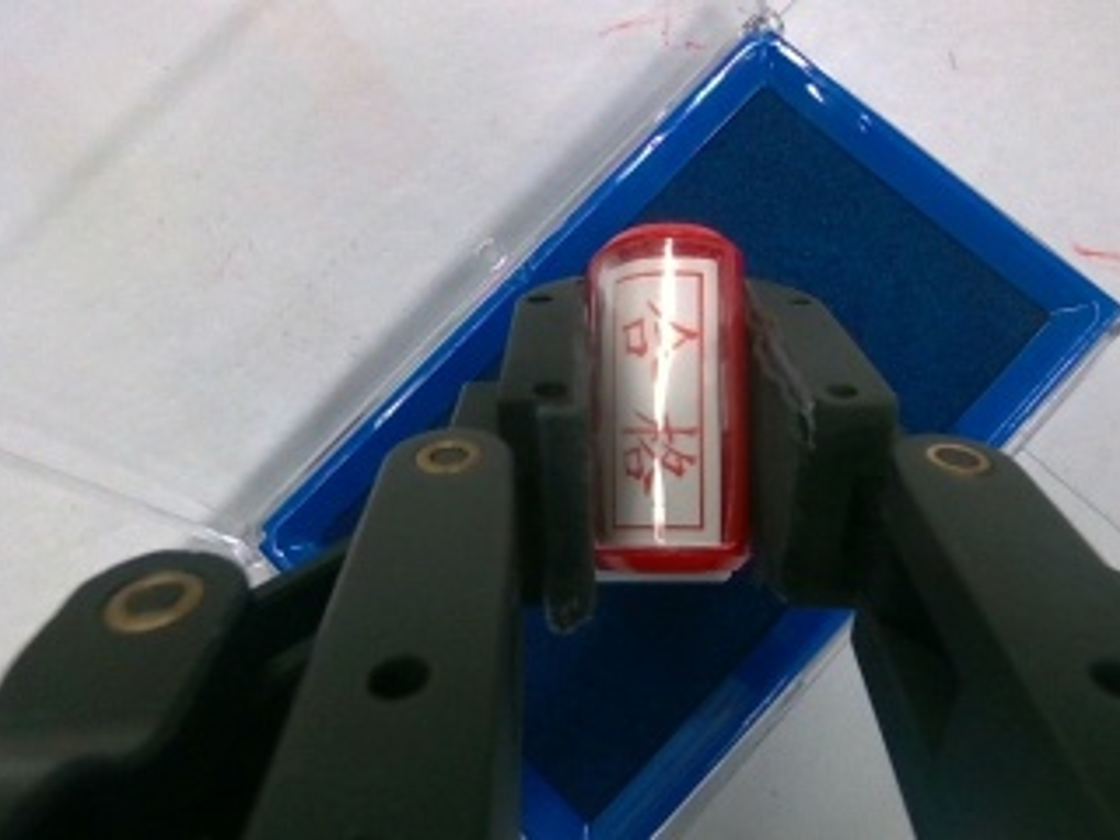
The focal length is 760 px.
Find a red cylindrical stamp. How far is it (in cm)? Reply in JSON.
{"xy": [666, 330], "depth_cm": 10.3}
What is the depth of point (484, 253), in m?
0.155
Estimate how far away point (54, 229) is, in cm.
16.2
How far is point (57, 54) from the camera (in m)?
0.169
